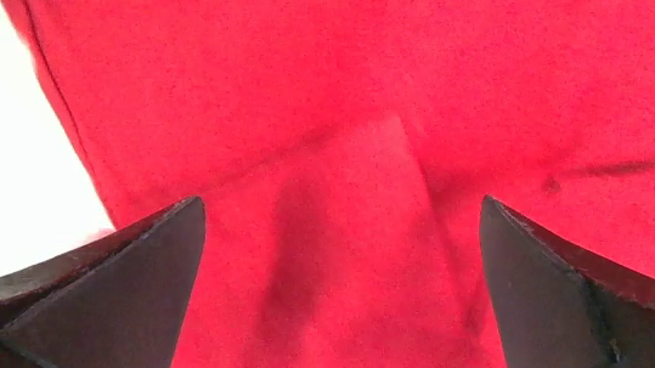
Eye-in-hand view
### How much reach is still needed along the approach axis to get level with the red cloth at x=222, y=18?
approx. 8.0 cm

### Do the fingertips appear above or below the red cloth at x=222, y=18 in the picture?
below

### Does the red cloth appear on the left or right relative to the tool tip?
left

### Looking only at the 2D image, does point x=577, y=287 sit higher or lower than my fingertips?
lower

